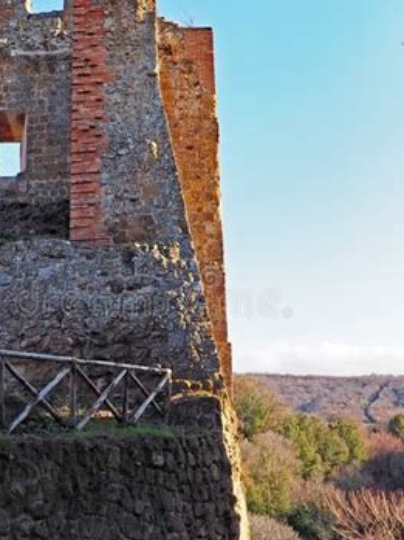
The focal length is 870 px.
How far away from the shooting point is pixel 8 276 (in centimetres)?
982

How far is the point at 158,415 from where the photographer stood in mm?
8924

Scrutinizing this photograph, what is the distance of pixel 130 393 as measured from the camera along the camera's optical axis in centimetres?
902

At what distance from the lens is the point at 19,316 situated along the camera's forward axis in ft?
31.5

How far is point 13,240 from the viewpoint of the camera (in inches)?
406

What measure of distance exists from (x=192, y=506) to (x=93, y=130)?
4718 mm

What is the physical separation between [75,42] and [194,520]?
603cm

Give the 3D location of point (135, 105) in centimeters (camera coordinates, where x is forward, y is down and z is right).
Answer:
(1065, -201, -82)

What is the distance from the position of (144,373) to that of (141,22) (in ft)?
14.9

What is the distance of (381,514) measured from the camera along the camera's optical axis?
2786cm

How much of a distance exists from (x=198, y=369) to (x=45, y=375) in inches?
66.3

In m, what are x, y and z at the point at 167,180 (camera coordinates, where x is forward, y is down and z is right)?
(10.48, -1.08, -0.41)

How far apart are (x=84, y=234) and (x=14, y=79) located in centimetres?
469

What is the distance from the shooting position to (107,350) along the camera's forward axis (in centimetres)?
948

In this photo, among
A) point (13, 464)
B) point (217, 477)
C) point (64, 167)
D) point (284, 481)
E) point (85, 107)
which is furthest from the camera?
point (284, 481)

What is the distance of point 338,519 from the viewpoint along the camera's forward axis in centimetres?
2986

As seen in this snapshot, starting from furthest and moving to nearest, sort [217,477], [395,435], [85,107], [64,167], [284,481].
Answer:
1. [395,435]
2. [284,481]
3. [64,167]
4. [85,107]
5. [217,477]

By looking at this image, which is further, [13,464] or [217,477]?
[217,477]

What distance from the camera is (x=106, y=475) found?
7.11 metres

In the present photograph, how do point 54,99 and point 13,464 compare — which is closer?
point 13,464

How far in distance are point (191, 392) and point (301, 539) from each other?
23.3 meters

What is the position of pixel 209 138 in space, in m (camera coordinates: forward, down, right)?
(14.38, -2.17, 0.12)
